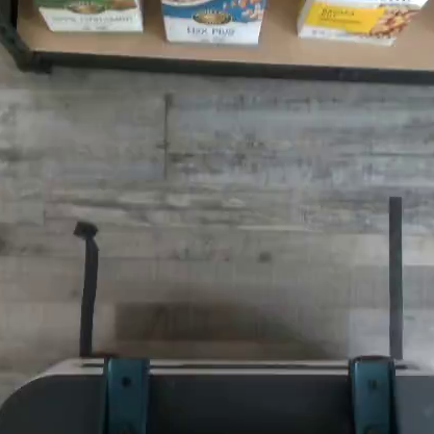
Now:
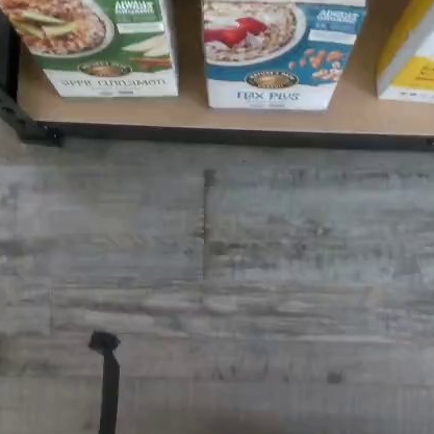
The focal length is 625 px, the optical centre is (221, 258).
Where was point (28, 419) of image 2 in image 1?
[27, 289]
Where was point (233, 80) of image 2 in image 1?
[183, 17]
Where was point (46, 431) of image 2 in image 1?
[41, 298]
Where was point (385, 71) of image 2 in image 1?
[300, 14]
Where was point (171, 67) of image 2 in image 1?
[136, 6]
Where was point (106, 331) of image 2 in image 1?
[87, 222]
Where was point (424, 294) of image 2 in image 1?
[334, 193]
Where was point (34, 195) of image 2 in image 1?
[29, 113]
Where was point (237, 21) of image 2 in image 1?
out of view
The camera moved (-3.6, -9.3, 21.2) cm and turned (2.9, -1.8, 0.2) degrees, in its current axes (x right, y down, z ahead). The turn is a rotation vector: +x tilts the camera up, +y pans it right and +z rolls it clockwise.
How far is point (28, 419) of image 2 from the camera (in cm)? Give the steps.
Match in image 1: (27, 289)
Lens distortion: small
With the camera's turn undone = (27, 289) rotated by (-2.9, 1.8, -0.2) degrees = (48, 321)
Disparity in y = 321 - 419 = -98 px
Pixels from centre = 321 - 258 = 63 px
Depth = (focal length · move down - pixels from centre · move ahead) / disparity = (625 · (-9.3) - 63 · 21.2) / (-98) = (-5812.5 - 1335.6) / (-98) = -7148.1 / (-98) = 72.9 cm
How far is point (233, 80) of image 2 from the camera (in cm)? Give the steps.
Match in image 1: (183, 17)
Lens distortion: small
With the camera's turn undone = (183, 17) rotated by (-2.9, 1.8, -0.2) degrees = (202, 53)
Disparity in x = 202 - 233 = -31 px
Pixels from centre = 202 - 221 = -19 px
Depth = (focal length · move right - pixels from centre · move ahead) / disparity = (625 · (-3.6) - (-19) · 21.2) / (-31) = (-2250 - (-402.8)) / (-31) = -1847.2 / (-31) = 59.6 cm
